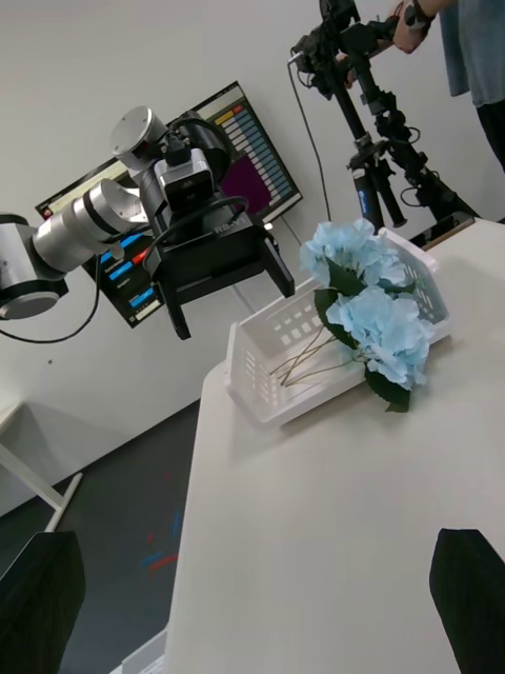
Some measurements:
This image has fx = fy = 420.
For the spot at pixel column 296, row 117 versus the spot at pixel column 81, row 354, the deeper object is the spot at pixel column 81, row 354.
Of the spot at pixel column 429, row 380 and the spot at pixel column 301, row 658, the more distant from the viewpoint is the spot at pixel column 429, row 380.
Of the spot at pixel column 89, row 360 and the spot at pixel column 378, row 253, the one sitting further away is the spot at pixel column 89, row 360.
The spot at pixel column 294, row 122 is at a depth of 2.09 metres.
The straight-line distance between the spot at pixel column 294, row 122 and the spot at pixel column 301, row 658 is 2.21 metres.
